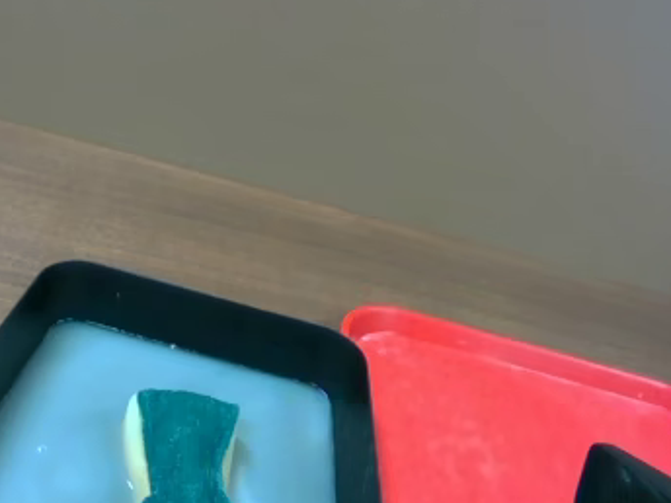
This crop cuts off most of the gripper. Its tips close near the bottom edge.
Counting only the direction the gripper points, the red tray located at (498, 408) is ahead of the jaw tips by 0.258 meters.
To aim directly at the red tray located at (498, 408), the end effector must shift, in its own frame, down.
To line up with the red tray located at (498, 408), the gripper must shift right.
